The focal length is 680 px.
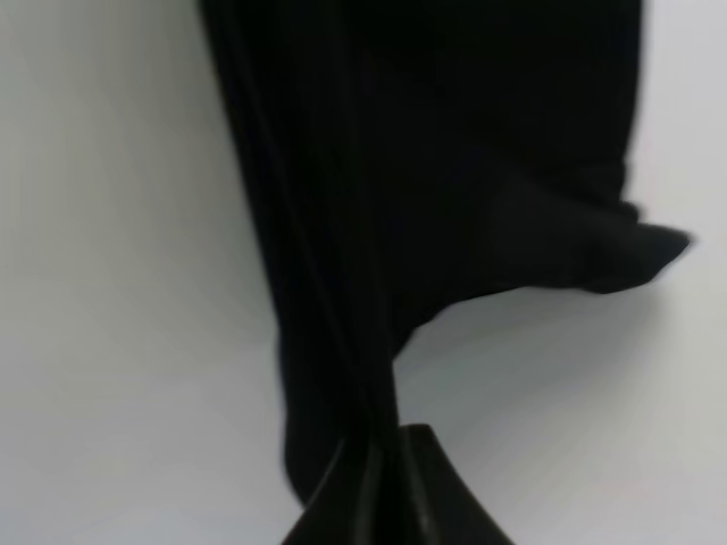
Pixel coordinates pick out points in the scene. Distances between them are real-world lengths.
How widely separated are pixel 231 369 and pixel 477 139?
0.13 meters

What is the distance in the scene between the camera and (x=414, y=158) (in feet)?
0.86

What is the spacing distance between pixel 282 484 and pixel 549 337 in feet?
0.41

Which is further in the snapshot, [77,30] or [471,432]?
[471,432]

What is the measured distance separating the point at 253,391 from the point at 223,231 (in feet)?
0.20

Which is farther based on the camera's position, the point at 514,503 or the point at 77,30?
the point at 514,503

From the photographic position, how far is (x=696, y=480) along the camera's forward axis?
31.7 cm

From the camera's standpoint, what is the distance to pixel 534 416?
0.965ft

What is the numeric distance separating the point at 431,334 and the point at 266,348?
0.07 metres

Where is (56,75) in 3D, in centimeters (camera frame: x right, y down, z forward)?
(-10.4, -6.9, 23.6)

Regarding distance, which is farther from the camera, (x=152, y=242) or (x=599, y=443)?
(x=599, y=443)

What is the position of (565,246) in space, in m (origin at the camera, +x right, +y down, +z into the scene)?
(0.081, -0.012, 0.273)

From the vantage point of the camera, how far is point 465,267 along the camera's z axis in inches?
10.63

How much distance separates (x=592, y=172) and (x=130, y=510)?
0.22m

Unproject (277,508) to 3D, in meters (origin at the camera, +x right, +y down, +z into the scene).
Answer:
(-0.033, 0.090, 0.270)

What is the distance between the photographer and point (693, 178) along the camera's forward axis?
0.30m

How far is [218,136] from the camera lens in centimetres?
25.0

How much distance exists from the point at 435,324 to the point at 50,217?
0.15 meters

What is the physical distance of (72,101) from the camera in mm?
238

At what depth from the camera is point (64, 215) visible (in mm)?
241

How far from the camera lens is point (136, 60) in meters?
0.24
